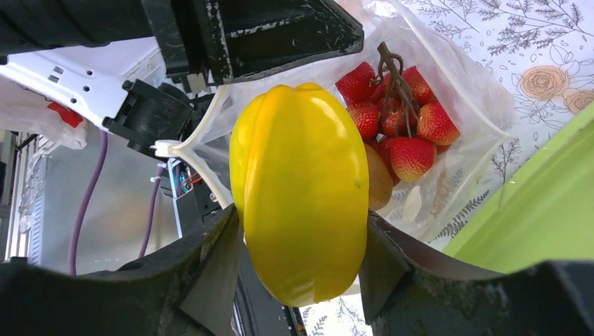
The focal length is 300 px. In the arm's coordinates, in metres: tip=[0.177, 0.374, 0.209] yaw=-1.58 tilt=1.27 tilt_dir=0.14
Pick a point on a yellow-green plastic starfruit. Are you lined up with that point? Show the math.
Yellow-green plastic starfruit: at (298, 157)
Going straight down, the gripper lands at: (298, 208)
Gap right in the image ≈ 0.020 m
Gap up in the image ≈ 0.006 m
Image right, in the arm's axes = (cos(yaw), sin(yaw)) = (cos(-1.58), sin(-1.58)) = (-0.009, -1.000)
Image up, in the arm's axes = (-sin(yaw), cos(yaw)) = (1.000, -0.009)
Move = gap right * image right + gap up * image up = 0.020 * (-0.009, -1.000) + 0.006 * (1.000, -0.009) = (0.006, -0.020) m
New position = tip + move = (0.177, 0.374) + (0.006, -0.020) = (0.183, 0.354) m
Distance to move = sqrt(0.006^2 + (-0.020)^2) = 0.021 m
Lined up (within 0.02 m)? 0.021 >= 0.02, so no
